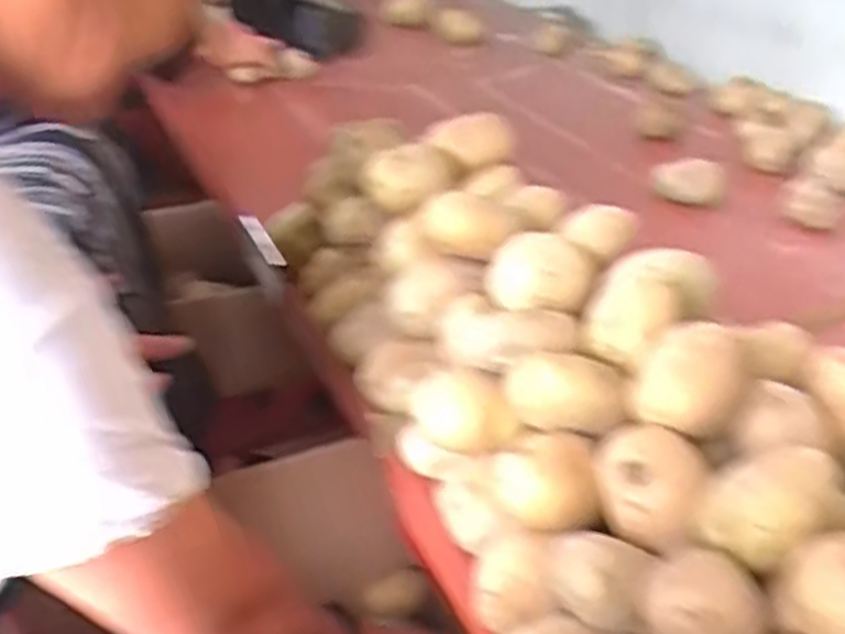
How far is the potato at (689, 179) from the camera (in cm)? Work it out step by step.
Edges: (650, 178), (727, 184)
True size ≈ 8.1 cm
Size in pixels = √((727 − 650)² + (184 − 178)²) = 77 px
Focal length ≈ 870 px
Distance = focal length × true size / size in pixels = 870 × 8.1 / 77 = 91.5 cm
